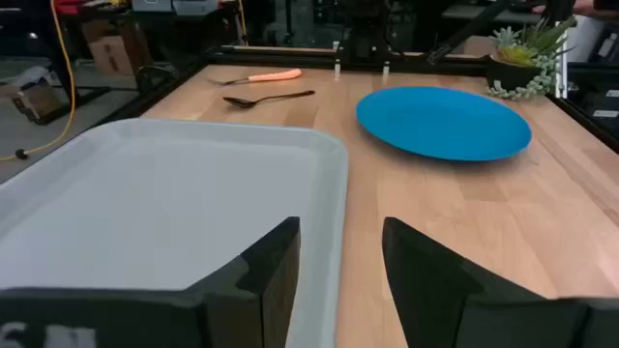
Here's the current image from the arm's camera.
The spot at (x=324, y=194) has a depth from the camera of three hundred fifty-six millimetres.
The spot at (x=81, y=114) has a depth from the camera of two thousand seven hundred thirty-one millimetres.
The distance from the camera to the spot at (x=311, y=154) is four hundred twenty-one millimetres.
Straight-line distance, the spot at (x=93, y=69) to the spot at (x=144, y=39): seven hundred twenty-six millimetres.
